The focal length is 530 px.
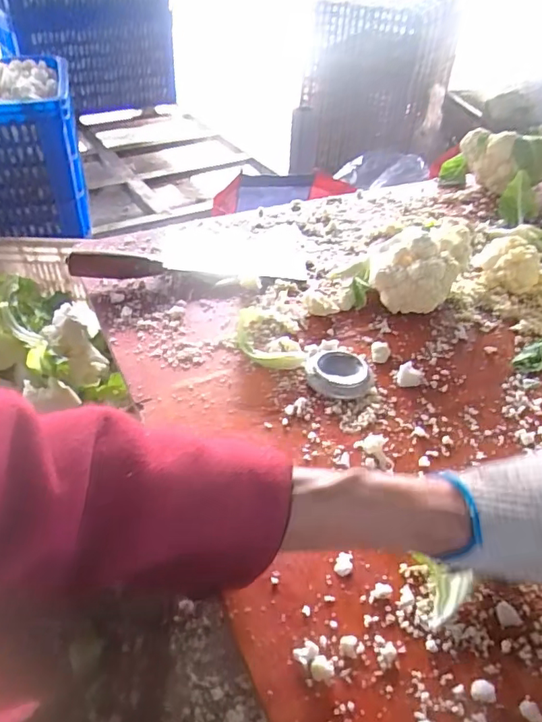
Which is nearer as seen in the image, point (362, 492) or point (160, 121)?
point (362, 492)

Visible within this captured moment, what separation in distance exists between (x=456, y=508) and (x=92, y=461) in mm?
191

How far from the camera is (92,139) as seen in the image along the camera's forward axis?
5.085 feet

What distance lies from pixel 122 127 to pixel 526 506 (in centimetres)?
177.0

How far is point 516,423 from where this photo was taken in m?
0.451

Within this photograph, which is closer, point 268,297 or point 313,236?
point 268,297

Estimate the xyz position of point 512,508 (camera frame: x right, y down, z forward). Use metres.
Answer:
(0.128, 0.078, 0.282)

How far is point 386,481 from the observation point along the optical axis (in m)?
0.292

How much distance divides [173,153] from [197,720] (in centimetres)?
142.2

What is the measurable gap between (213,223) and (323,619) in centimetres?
52.4

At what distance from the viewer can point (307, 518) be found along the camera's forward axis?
0.955 ft

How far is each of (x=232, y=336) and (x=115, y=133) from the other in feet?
5.004

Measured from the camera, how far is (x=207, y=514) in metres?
0.273

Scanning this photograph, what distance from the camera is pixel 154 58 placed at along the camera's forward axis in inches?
68.46

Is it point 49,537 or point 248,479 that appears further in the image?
point 248,479

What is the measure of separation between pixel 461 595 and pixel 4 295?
68.8cm

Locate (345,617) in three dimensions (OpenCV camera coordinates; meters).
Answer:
(0.045, 0.157, 0.325)

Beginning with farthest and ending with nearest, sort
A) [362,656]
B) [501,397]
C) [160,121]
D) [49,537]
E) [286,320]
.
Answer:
1. [160,121]
2. [286,320]
3. [501,397]
4. [362,656]
5. [49,537]

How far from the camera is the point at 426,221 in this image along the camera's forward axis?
735 millimetres

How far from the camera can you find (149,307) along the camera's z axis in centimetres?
55.7

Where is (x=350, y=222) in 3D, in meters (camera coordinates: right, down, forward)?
(0.107, -0.187, 0.719)

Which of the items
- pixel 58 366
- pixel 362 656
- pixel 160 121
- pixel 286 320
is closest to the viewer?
pixel 362 656

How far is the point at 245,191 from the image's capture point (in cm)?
92.1
